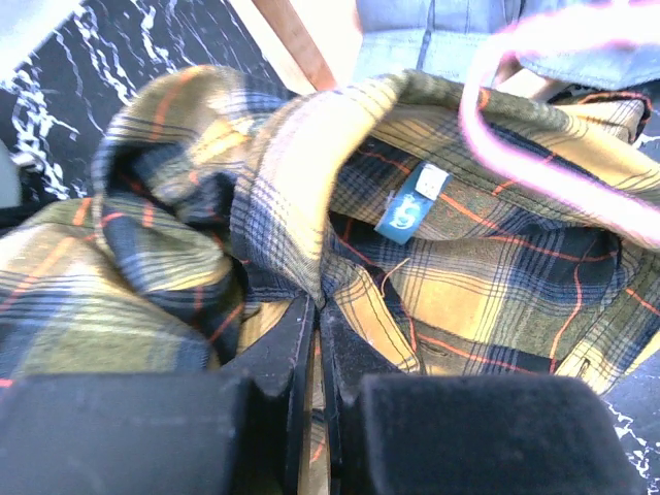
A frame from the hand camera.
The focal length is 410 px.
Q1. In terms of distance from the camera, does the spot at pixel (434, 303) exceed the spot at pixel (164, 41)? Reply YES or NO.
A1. NO.

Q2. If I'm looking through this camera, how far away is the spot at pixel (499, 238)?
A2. 21.1 centimetres, roughly.

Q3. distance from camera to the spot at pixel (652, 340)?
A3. Roughly 20.0 centimetres.

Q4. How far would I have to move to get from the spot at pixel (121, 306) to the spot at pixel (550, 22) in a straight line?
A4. roughly 26.9 centimetres

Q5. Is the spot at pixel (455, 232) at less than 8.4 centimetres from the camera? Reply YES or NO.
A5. NO.

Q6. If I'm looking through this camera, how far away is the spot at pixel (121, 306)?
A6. It's roughly 15.9 centimetres from the lens.

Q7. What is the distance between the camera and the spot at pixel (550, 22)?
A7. It's 22.9 centimetres away.

